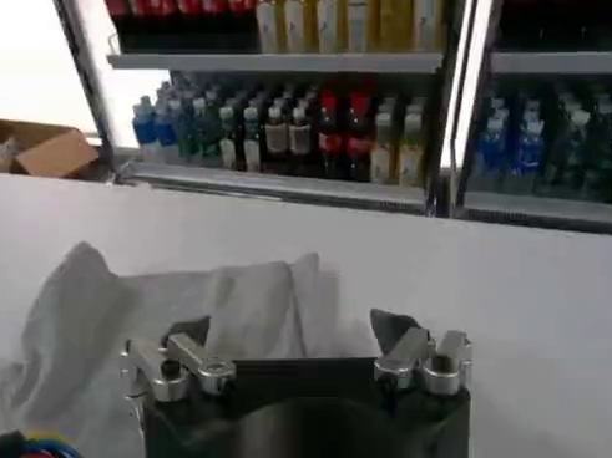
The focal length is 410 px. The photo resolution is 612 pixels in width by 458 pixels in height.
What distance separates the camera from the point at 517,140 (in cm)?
97.0

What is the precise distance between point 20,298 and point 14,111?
2.54 m

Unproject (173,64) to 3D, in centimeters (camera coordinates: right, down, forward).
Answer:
(-34.7, -43.2, 106.8)

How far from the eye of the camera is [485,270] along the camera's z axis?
0.843 ft

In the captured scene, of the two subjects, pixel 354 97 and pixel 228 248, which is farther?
pixel 354 97

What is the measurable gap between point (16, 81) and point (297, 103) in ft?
6.00

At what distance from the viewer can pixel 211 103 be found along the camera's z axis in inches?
46.01

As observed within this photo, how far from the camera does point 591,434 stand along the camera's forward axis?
6.89 inches

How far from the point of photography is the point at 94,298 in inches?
9.42

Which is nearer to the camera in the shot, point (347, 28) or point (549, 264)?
point (549, 264)

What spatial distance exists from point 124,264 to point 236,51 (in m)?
0.88

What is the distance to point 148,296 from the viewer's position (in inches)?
9.79

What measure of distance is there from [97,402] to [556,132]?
41.07 inches

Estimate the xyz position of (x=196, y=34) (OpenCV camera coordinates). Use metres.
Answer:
(-0.287, -0.508, 1.067)

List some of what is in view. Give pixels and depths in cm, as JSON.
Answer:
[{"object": "rumpled sleeve", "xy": [178, 311], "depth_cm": 23.8}]

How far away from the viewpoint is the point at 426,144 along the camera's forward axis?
1.06 m

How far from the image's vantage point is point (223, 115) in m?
1.14

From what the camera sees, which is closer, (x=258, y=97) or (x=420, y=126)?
(x=420, y=126)
